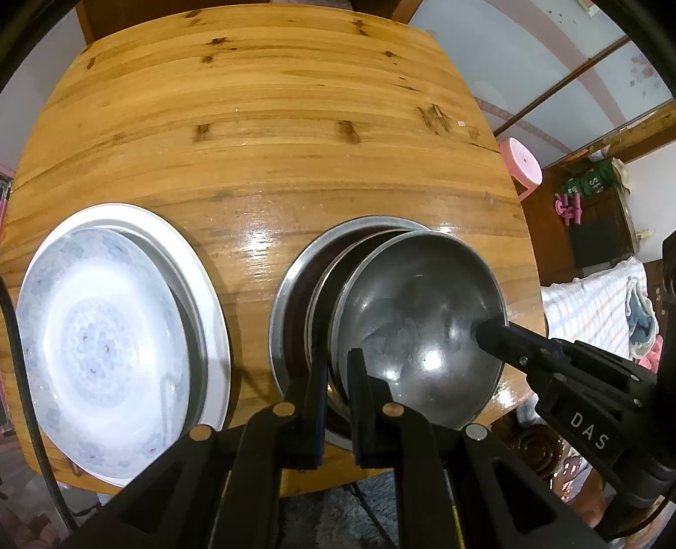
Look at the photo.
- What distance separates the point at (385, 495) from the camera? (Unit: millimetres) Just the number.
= 189
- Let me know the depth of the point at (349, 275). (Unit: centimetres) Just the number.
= 13.1
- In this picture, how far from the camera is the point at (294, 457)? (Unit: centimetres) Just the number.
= 6.3
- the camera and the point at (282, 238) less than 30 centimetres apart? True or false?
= True.
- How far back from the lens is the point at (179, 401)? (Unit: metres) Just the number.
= 0.136
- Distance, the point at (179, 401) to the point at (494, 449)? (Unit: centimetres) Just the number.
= 17.0
